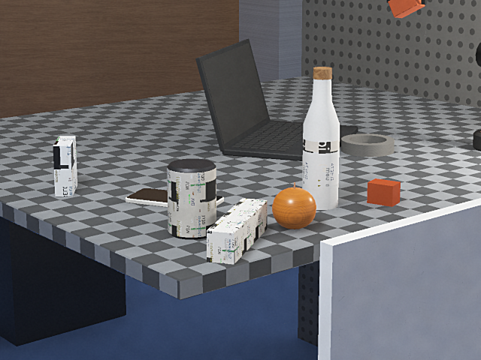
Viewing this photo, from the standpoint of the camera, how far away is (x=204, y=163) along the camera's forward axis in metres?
1.649

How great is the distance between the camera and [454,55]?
2687 mm

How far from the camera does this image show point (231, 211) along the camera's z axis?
161.8 centimetres

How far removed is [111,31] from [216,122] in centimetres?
291.4

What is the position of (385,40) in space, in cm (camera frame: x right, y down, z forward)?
(37.9, -36.5, 285.7)

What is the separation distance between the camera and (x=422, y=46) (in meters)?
2.762

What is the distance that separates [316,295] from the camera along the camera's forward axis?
10.618 feet

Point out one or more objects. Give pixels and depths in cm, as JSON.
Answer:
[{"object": "can", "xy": [191, 198], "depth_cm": 162.1}]

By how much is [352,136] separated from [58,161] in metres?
0.660

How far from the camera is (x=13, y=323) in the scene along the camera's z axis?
325.2 cm

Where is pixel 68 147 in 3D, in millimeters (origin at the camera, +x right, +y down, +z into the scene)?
(-292, -56, 1854)

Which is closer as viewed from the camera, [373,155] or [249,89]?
[373,155]

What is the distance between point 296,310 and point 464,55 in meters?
1.208

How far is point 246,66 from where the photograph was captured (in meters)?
2.373

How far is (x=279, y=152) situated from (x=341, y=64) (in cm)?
91.5

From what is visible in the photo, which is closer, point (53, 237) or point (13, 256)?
point (53, 237)

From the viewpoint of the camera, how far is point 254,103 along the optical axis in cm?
237.7

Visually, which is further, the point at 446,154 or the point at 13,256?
the point at 13,256
